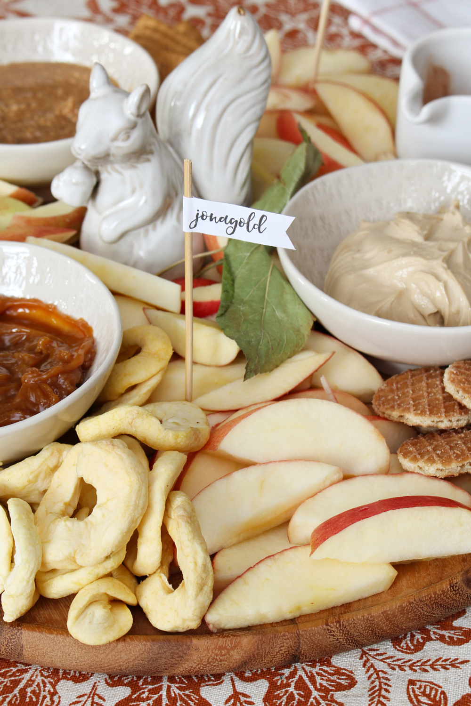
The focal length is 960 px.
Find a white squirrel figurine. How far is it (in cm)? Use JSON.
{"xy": [155, 162], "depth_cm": 46.1}
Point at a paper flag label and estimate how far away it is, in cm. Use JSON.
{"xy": [236, 221], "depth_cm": 39.6}
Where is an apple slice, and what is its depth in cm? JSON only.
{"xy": [294, 589], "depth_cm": 36.4}
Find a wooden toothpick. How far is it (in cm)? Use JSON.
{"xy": [187, 293], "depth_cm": 41.5}
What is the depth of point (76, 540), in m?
0.357
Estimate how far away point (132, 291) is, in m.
0.464
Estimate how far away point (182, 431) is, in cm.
38.6
